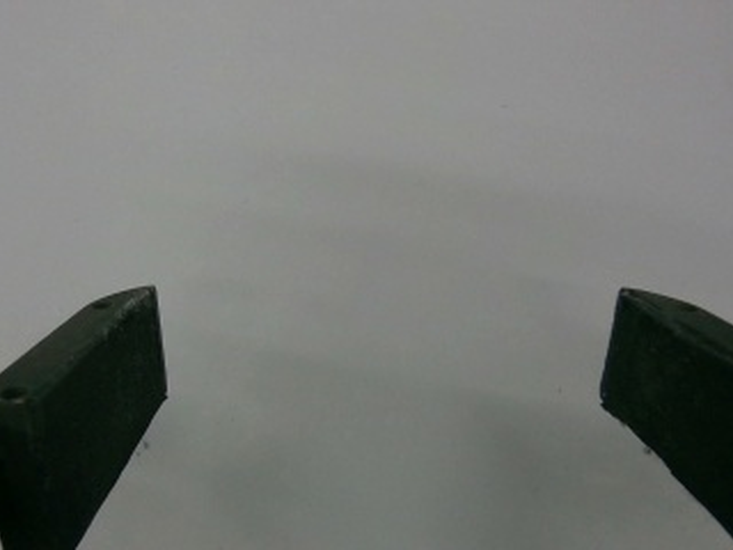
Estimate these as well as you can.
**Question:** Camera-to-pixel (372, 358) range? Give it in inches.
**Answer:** 4.9

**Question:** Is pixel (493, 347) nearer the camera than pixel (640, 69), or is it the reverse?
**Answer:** pixel (493, 347)

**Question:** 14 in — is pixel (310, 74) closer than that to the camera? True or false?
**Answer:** true

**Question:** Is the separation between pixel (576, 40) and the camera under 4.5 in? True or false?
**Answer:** false

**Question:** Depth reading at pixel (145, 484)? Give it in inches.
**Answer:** 4.2

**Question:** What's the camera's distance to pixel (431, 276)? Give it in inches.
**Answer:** 5.5

